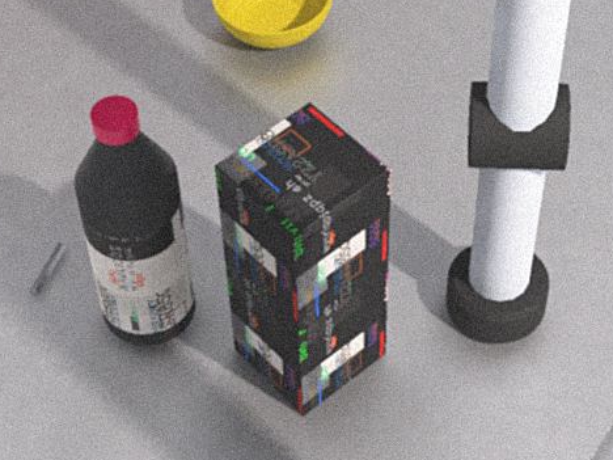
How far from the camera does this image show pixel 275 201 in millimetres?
931

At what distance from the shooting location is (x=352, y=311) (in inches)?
40.44

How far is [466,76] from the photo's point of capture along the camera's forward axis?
1266 mm

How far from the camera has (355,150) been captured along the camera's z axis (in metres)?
0.954

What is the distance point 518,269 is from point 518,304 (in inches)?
1.36

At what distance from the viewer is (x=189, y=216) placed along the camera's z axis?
1185 mm

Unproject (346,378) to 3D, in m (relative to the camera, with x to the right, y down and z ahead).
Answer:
(0.028, 0.102, 1.084)

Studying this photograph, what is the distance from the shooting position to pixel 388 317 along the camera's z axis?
1.124m

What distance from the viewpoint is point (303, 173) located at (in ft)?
3.096

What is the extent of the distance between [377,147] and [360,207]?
0.919 ft

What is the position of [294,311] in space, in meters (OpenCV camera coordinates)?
(-0.008, 0.051, 0.980)

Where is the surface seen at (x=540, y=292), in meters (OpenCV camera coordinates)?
(0.162, 0.044, 1.092)

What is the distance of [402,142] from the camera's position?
122.5 centimetres

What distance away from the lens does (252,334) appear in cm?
106.4

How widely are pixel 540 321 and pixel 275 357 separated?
0.643ft
